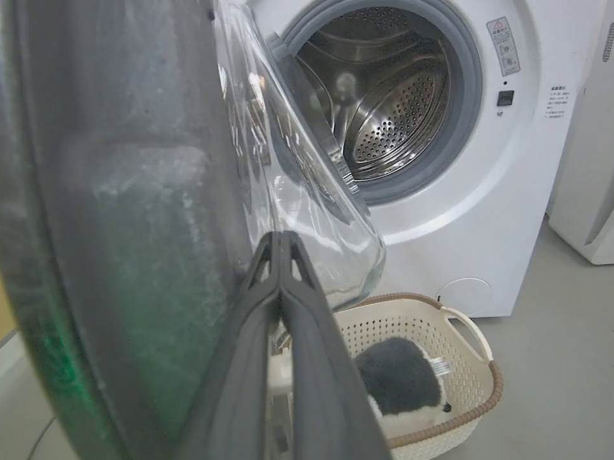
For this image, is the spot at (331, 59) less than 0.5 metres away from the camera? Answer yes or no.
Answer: No.
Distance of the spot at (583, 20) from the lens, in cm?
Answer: 40.5 centimetres.
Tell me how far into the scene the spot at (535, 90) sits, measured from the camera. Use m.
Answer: 0.460 metres.
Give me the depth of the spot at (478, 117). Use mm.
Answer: 499 millimetres.
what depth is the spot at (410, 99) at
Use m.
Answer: 0.794 metres.
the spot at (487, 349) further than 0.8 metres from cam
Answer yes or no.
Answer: No.
